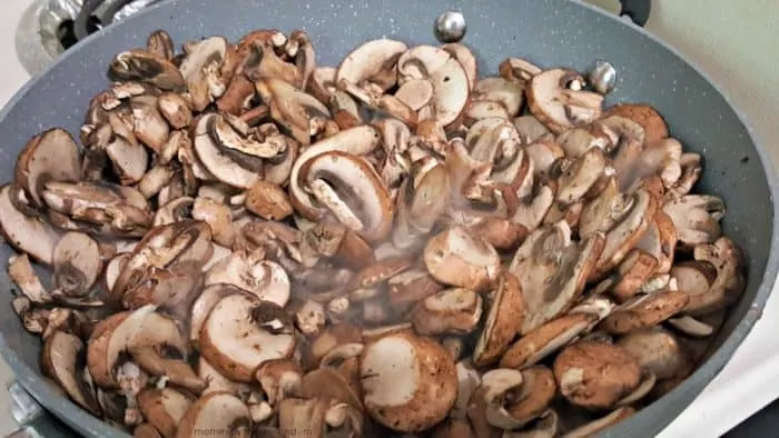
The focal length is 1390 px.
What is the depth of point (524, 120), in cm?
70.1
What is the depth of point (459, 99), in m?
0.694
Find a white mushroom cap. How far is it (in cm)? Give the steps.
Location: (407, 381)
Endpoints: (375, 340), (440, 420)
Apparent span = √((440 − 375)² + (420 − 340)²) = 103 px
Real span ≈ 3.9 cm
Depth = focal length × real span / apparent span = 1390 × 3.9 / 103 = 52.6 cm
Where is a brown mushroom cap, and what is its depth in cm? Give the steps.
Location: (552, 271)
Endpoints: (521, 332), (570, 230)
Apparent span = √((570 − 521)² + (332 − 230)²) = 113 px
Real span ≈ 4.8 cm
Depth = focal length × real span / apparent span = 1390 × 4.8 / 113 = 59.0 cm
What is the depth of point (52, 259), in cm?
62.3
